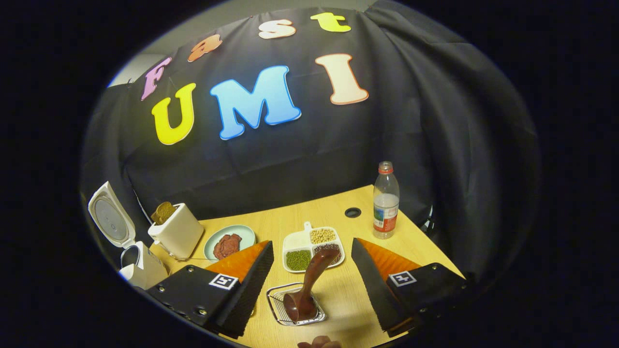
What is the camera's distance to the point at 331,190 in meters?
0.66

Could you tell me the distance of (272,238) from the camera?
446 millimetres

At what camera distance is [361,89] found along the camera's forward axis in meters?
0.53

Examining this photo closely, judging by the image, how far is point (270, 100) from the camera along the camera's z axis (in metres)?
0.53

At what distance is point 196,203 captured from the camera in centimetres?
63.3

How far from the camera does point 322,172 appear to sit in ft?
2.08

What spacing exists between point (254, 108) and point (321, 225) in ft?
1.79

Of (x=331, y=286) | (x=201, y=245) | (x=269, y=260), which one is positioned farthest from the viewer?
(x=201, y=245)

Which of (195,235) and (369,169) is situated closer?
(195,235)

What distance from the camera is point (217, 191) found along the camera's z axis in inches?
24.67

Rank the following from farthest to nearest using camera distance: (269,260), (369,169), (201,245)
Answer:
(369,169) → (201,245) → (269,260)

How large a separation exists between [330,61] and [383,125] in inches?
15.65

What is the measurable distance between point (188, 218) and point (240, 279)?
58.1 cm

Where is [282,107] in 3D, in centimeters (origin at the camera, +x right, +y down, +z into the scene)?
(-10.9, -30.6, 54.0)

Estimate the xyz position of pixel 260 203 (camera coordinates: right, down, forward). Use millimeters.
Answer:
(-226, 135, 662)

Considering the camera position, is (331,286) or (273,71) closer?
(331,286)

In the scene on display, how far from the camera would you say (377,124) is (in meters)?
0.58

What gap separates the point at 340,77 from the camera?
51.0 centimetres

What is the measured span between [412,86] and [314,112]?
483 millimetres

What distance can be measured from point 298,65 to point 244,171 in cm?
56.3

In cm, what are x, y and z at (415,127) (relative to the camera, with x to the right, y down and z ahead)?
(45.3, -24.3, 53.3)

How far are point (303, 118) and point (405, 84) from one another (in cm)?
50.3
